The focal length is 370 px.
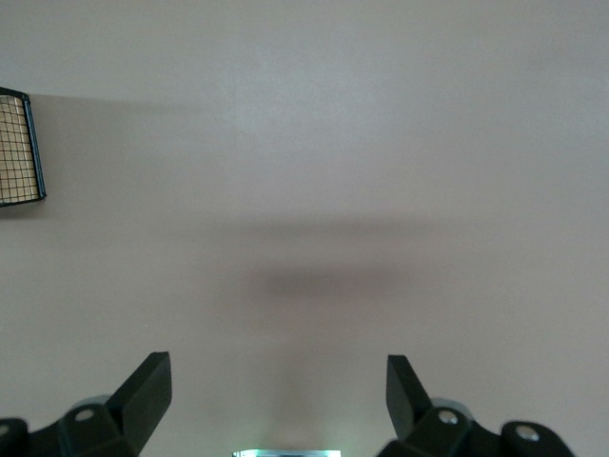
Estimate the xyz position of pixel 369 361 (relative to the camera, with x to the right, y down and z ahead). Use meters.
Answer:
(0.107, 0.224, 0.626)

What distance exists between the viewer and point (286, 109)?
0.544 meters

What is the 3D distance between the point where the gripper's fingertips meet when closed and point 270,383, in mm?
517

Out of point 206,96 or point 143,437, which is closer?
point 143,437

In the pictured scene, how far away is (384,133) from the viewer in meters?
0.550

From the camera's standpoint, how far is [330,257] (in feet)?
1.933

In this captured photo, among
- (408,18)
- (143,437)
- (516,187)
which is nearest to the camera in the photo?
(143,437)

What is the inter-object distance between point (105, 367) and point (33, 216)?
276mm

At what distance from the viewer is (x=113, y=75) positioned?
1.755ft

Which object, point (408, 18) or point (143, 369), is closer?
point (143, 369)

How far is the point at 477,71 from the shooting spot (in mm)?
532

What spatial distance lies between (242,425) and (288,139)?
50.1cm

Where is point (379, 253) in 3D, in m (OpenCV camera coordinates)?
(0.115, 0.038, 0.588)

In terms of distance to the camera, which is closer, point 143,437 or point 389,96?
point 143,437

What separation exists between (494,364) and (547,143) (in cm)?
37.2

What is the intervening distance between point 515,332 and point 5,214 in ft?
2.794

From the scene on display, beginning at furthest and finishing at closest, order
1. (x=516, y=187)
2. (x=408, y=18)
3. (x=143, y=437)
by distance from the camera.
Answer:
(x=516, y=187), (x=408, y=18), (x=143, y=437)

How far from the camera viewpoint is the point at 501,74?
0.533 metres

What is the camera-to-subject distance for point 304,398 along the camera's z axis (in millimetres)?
641

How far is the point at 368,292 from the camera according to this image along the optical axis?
0.601 metres

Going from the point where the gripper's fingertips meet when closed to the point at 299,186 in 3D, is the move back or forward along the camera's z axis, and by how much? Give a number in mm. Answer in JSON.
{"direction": "forward", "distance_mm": 403}

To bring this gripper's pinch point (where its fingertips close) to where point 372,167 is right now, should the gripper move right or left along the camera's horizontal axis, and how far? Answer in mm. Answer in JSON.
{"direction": "right", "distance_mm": 111}

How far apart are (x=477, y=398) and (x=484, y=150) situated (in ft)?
1.394

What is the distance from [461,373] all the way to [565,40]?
0.541 m

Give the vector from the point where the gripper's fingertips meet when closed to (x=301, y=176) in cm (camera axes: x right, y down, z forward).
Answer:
(0.2, -14.1, 40.0)

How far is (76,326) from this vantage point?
61.5 cm

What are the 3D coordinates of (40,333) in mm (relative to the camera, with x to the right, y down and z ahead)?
(-451, 176, 617)
